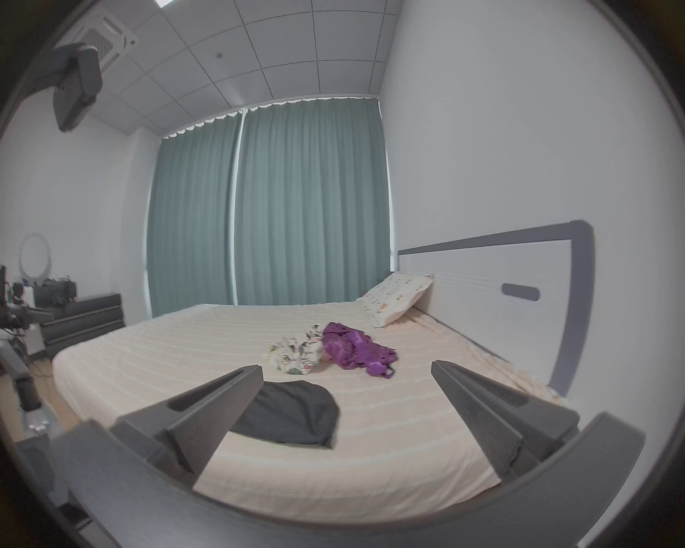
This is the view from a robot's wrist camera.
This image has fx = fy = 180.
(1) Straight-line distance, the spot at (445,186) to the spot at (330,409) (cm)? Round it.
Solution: 109 centimeters.
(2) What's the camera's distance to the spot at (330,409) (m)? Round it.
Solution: 0.39 meters.
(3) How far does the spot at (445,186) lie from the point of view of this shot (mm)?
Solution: 858 millimeters.
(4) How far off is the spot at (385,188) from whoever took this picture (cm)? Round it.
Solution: 192 centimeters.
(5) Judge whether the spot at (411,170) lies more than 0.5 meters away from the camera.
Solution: Yes.
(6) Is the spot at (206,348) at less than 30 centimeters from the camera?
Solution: No.
